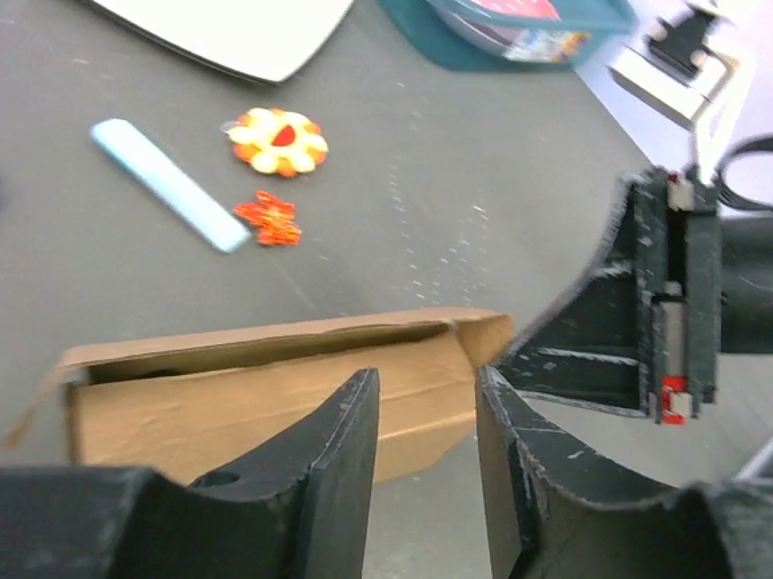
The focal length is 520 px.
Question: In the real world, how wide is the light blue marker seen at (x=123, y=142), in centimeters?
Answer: ~2.2 centimeters

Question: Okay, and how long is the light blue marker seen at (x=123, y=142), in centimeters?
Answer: ~12.2 centimeters

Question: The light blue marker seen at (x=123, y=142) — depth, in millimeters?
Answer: ~340 millimeters

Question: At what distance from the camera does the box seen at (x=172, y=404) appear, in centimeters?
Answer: ~20.5 centimeters

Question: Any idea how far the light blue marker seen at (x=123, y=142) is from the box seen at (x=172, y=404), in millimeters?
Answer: ~223 millimeters

